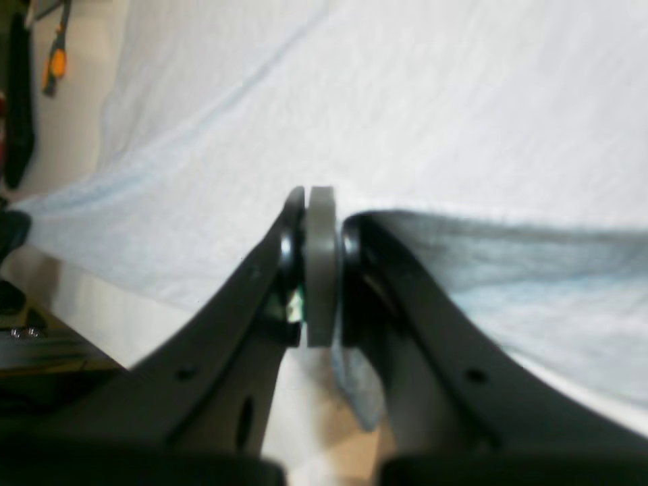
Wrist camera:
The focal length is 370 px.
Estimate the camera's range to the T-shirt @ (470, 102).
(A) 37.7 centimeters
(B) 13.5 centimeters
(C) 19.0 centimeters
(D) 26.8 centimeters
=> C
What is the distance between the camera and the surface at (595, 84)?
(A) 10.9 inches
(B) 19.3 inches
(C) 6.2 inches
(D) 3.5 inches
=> C
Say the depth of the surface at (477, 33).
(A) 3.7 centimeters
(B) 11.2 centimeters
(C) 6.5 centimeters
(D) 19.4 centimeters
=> D
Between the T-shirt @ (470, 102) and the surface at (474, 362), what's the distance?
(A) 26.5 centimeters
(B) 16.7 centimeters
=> B
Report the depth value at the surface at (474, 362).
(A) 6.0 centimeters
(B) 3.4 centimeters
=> A
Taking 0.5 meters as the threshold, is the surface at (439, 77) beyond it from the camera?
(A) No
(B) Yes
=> A
